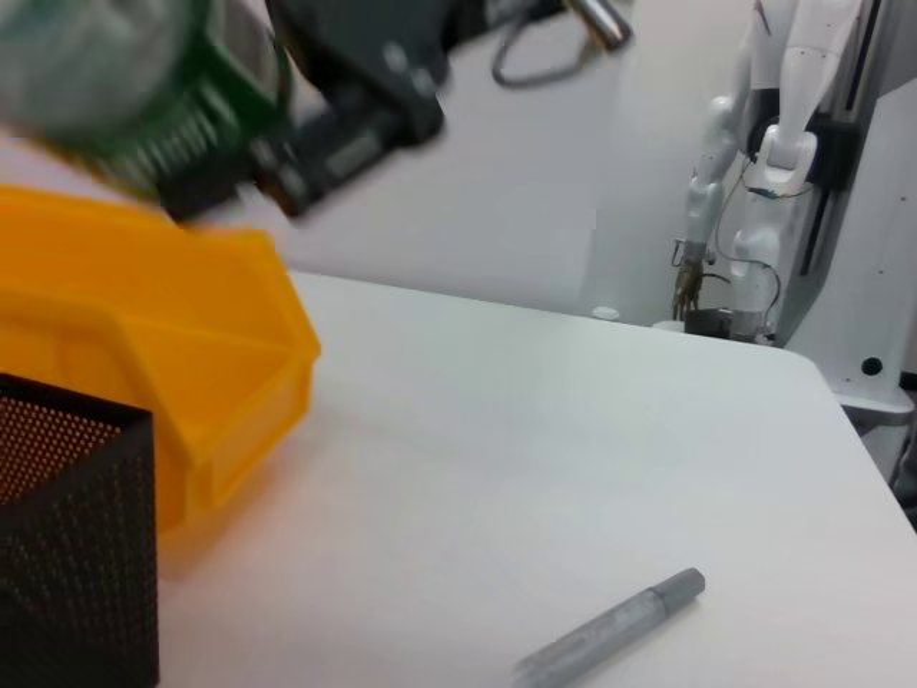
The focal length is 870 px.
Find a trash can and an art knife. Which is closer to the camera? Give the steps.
Trash can: at (174, 330), depth ≈ 47.7 cm
Art knife: at (609, 647), depth ≈ 35.3 cm
Depths: 35.3 < 47.7
Closer: art knife
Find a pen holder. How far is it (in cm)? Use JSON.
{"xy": [72, 545], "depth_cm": 25.2}
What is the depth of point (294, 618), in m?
0.361
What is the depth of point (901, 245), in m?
1.916
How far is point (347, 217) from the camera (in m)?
0.792
